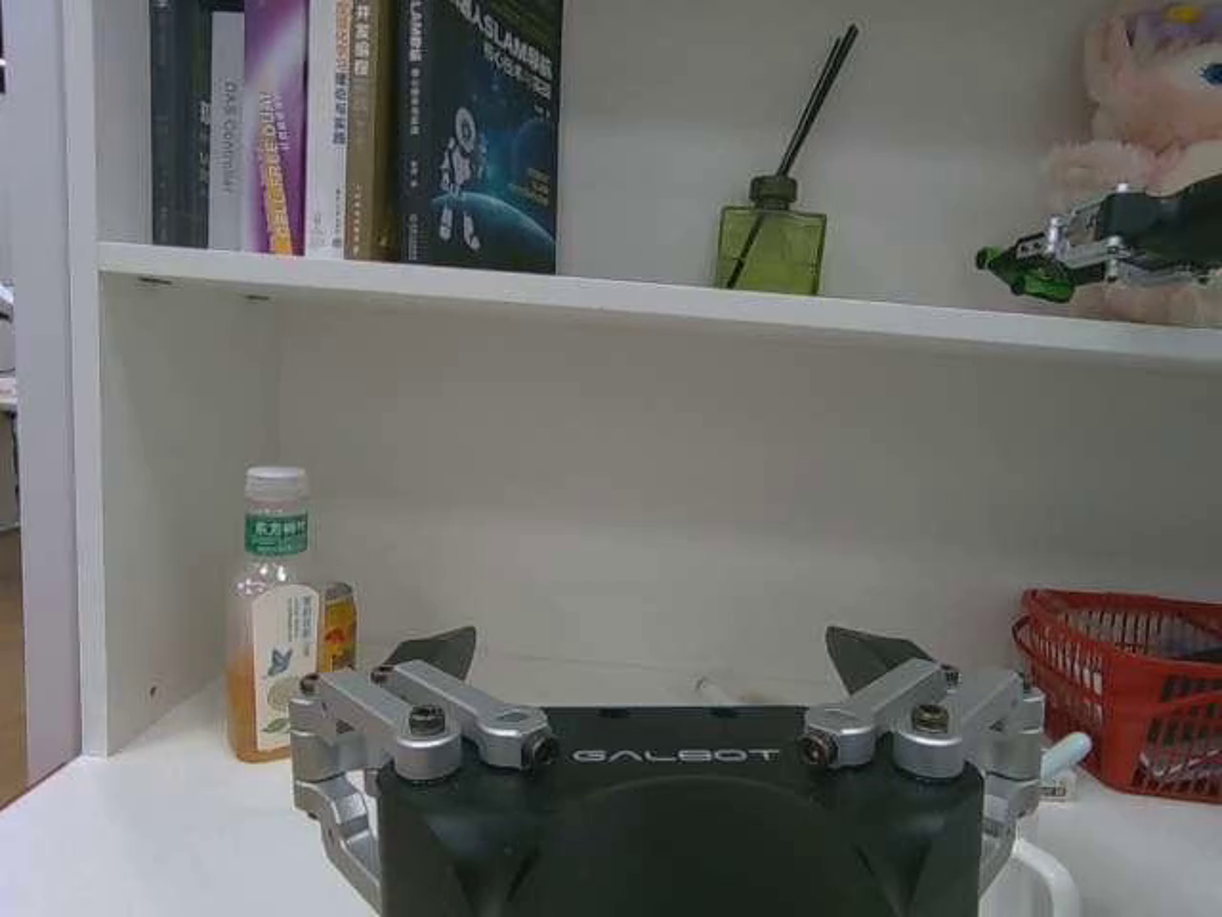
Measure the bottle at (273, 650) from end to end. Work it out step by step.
Real span ≈ 20.4 cm
Edges: (273, 467), (273, 759)
Apparent span = 759 - 467 = 292 px
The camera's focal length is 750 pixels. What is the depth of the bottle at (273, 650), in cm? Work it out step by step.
Depth = focal length · real span / apparent span = 750 · 20.4 / 292 = 52.4 cm
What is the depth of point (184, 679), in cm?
59.5
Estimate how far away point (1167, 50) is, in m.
0.574
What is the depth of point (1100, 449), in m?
0.691
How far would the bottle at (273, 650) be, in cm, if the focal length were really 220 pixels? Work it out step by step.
Depth = focal length · real span / apparent span = 220 · 20.4 / 292 = 15.4 cm
